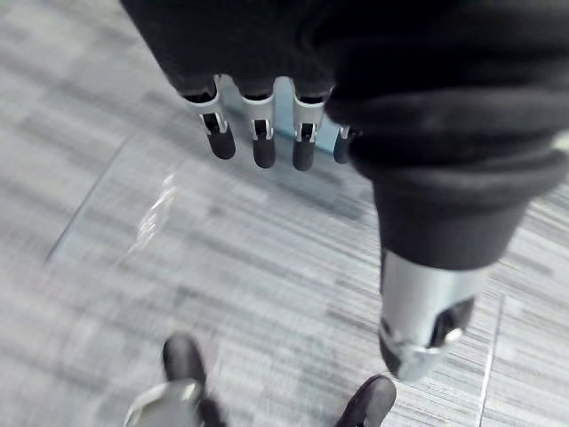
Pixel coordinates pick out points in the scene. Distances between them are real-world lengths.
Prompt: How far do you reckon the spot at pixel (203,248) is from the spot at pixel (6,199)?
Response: 41.8 centimetres

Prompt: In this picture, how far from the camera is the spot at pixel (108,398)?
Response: 50.2 centimetres

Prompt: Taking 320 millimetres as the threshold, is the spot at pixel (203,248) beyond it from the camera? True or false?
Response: True

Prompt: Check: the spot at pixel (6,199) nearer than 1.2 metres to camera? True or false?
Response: True

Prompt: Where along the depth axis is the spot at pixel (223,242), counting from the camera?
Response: 60.6 centimetres

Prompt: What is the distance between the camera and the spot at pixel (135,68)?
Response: 69.0 centimetres

